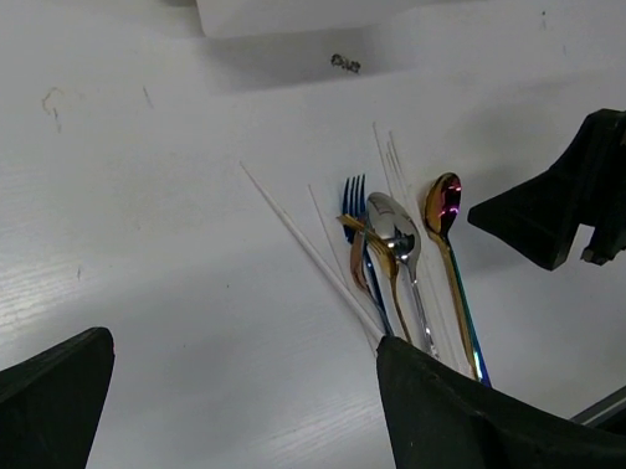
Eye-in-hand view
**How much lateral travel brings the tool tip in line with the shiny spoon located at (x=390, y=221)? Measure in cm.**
11.4 to the right

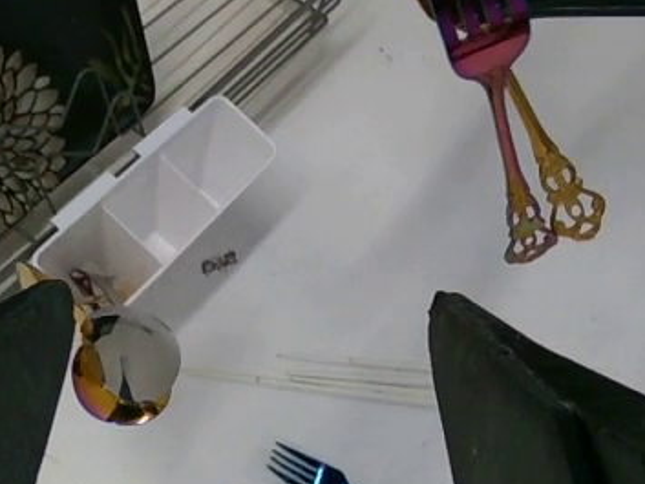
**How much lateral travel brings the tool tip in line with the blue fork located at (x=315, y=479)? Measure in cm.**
3.1 to the right

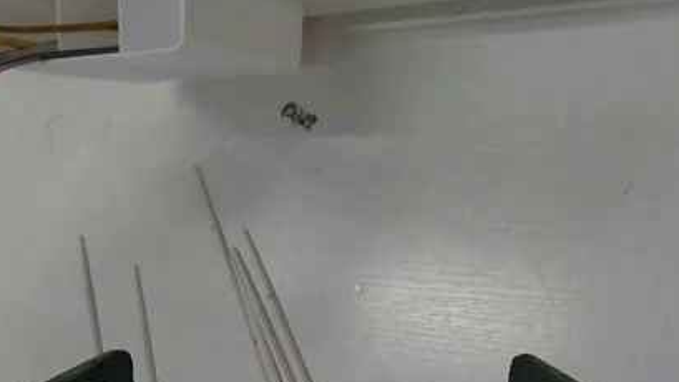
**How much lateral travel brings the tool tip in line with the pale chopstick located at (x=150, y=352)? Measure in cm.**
13.1 to the left

